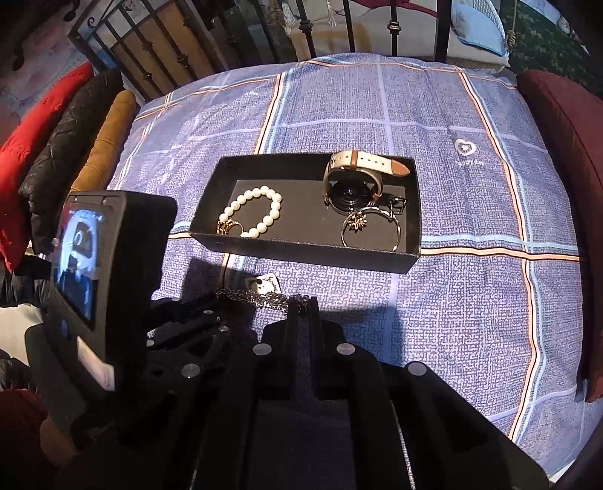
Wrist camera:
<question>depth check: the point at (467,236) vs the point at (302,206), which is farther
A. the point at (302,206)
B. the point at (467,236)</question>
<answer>A.</answer>
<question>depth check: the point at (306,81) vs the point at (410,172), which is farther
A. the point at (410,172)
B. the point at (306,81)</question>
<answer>B.</answer>
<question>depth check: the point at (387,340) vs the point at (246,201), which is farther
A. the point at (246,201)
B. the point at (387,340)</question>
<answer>A.</answer>
